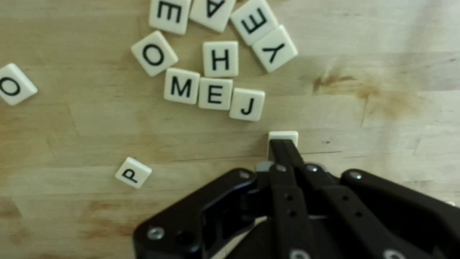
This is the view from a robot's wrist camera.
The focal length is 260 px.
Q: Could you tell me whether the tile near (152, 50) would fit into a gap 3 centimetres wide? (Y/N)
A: Y
